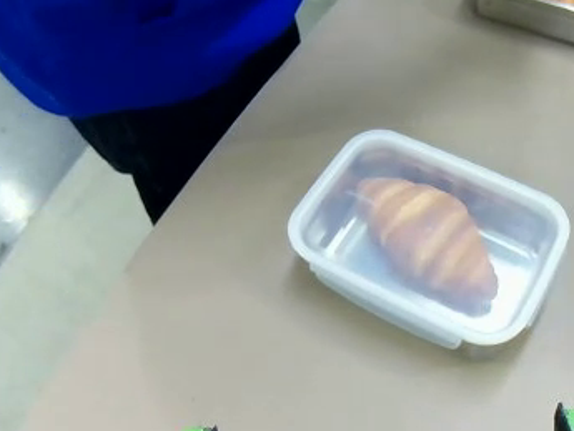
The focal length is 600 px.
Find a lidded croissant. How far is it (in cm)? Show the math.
Pixel: (425, 238)
Opposite edges: (388, 178), (482, 313)
Apparent size = √((482 − 388)² + (313 − 178)²) = 165 px
Actual size ≈ 13.5 cm
Distance = focal length × actual size / apparent size = 600 × 13.5 / 165 = 49.1 cm
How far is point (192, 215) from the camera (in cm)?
53.1
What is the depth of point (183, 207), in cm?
53.6
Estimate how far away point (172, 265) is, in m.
0.505
